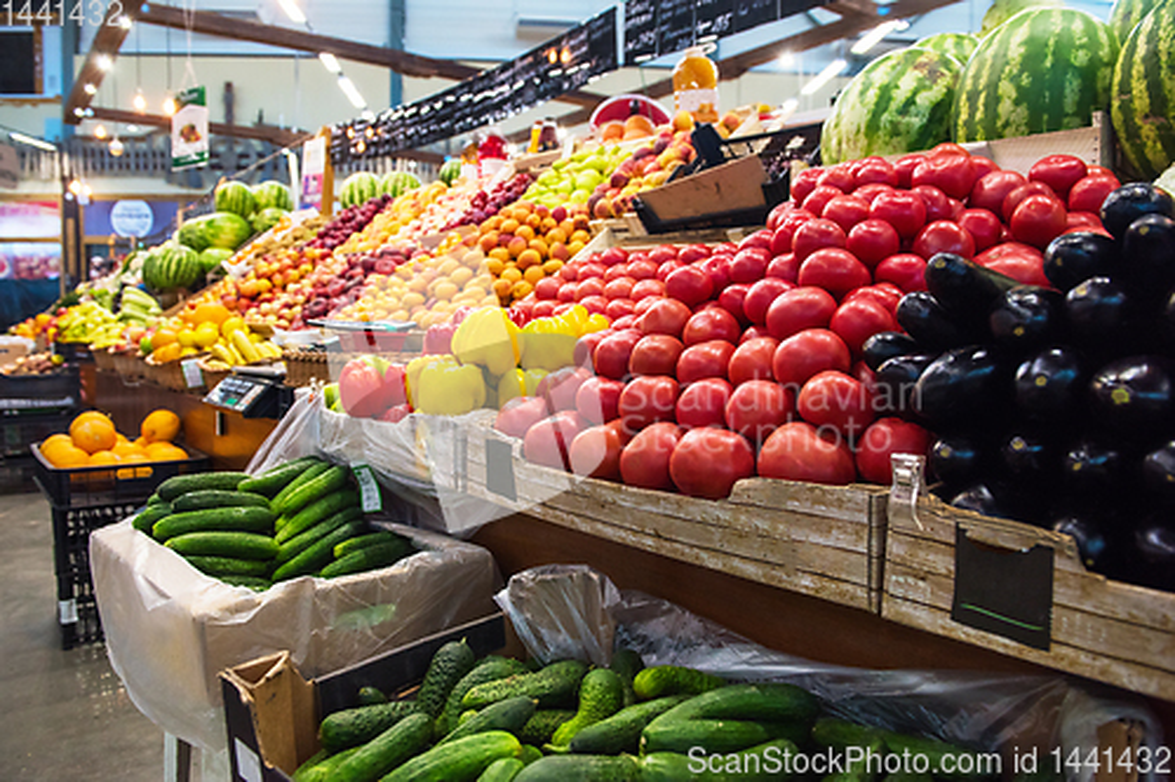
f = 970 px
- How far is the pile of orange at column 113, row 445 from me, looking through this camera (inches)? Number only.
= 96.0
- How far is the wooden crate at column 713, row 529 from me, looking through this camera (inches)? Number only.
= 36.6
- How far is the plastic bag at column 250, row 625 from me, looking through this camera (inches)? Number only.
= 48.3
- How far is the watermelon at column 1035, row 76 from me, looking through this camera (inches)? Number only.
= 49.8
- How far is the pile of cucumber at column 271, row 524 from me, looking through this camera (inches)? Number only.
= 59.9
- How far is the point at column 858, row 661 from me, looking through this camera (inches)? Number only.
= 38.4
